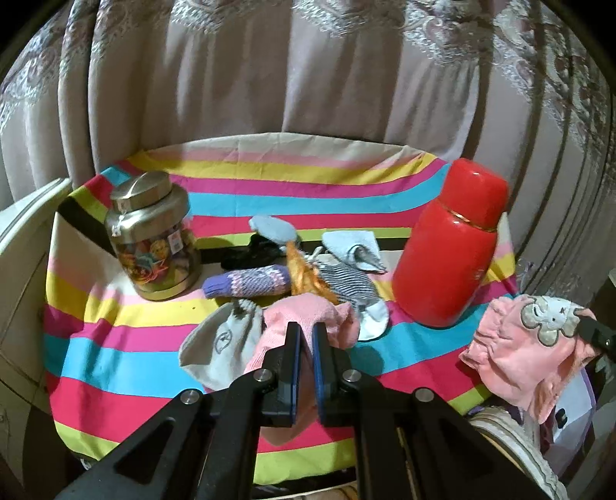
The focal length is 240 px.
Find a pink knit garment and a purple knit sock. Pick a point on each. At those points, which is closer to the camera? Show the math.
Pink knit garment: at (308, 314), depth ~ 13.8 cm
Purple knit sock: at (250, 282), depth ~ 29.8 cm
Compare the depths: 13.8 < 29.8
Closer to the camera: pink knit garment
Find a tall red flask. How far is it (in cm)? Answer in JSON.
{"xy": [450, 246], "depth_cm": 23.9}
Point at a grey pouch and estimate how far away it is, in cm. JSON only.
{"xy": [219, 346], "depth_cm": 25.0}
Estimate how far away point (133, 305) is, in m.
0.299
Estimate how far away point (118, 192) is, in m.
0.232
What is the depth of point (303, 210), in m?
0.547
